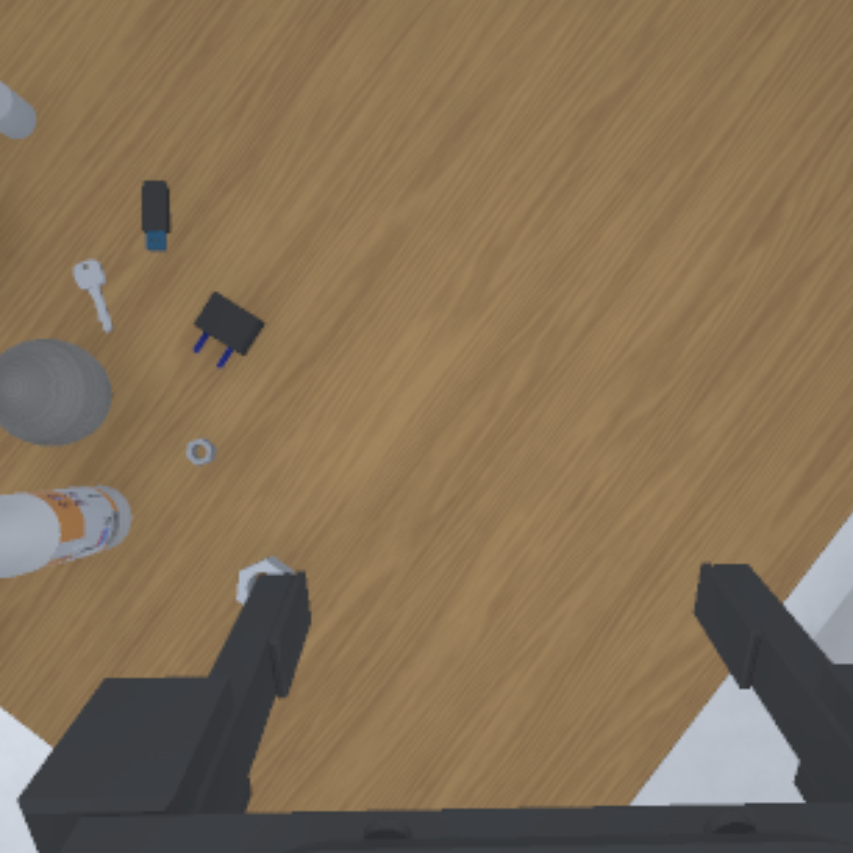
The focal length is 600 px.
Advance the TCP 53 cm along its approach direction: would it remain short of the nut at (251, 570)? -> no
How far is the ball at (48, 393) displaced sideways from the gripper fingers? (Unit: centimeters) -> 24 cm left
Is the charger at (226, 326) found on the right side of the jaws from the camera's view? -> no
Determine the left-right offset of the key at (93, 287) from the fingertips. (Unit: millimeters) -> 249 mm left
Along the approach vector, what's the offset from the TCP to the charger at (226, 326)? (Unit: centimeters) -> ~29 cm
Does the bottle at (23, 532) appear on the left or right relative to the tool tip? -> left
